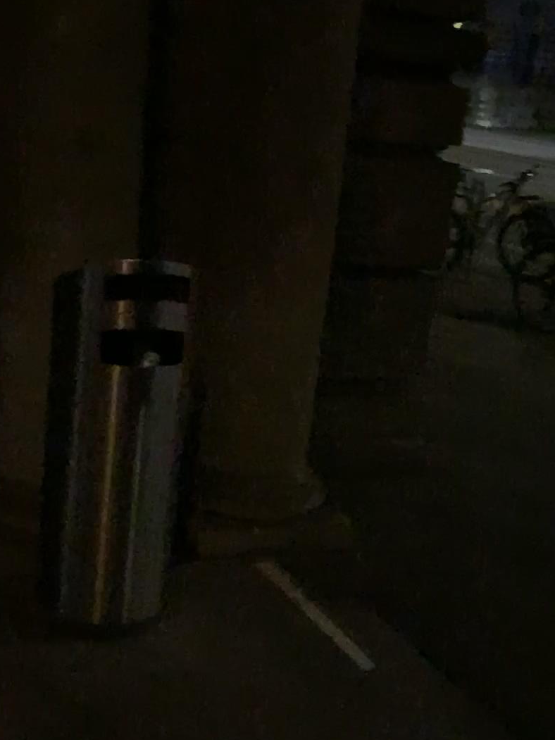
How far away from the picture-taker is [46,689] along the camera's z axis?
8.99 feet

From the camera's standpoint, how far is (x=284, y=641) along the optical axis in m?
3.16

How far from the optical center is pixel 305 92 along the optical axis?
11.2 feet

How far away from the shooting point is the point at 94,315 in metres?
2.80

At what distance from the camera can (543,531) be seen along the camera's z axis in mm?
4656

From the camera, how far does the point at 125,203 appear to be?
10.8 ft

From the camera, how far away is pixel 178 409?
11.1 ft

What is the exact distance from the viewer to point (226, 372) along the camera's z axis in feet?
12.1
